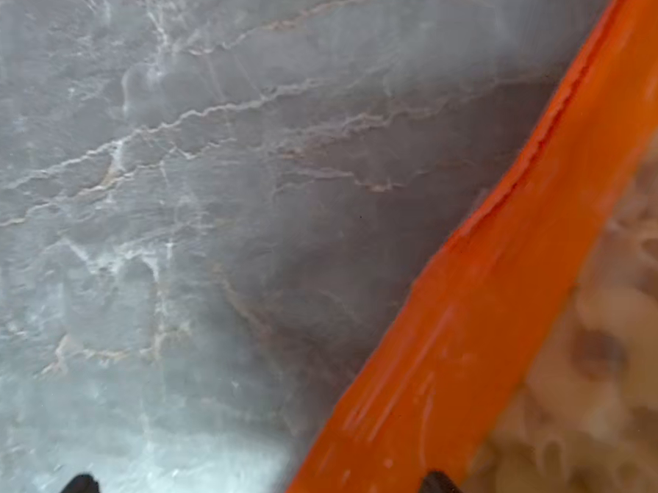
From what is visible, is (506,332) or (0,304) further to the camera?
(0,304)

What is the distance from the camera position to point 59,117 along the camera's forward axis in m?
0.140

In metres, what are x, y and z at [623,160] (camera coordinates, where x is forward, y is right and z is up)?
(0.099, 0.052, 0.015)

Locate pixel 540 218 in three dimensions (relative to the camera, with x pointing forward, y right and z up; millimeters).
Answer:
(107, 41, 6)

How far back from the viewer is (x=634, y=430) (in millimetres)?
98

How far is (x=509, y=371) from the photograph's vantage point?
106mm

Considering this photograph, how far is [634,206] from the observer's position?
99mm

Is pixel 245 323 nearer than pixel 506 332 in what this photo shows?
No

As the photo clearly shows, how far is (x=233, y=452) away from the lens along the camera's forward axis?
0.136 meters

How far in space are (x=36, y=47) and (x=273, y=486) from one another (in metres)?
0.141

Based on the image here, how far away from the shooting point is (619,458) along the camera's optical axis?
3.91 inches

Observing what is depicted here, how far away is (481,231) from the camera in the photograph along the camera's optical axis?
0.114 m

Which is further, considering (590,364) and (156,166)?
(156,166)

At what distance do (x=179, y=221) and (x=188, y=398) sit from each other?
47 mm

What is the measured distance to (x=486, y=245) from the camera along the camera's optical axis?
11.3 cm

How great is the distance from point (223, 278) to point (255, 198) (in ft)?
0.074

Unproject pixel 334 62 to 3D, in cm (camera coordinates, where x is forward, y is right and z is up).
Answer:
(13.4, 0.1, 4.7)

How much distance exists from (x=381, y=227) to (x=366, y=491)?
0.193 feet

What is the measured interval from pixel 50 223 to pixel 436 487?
0.402 ft

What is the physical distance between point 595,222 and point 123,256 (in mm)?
115

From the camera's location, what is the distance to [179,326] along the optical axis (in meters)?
0.137
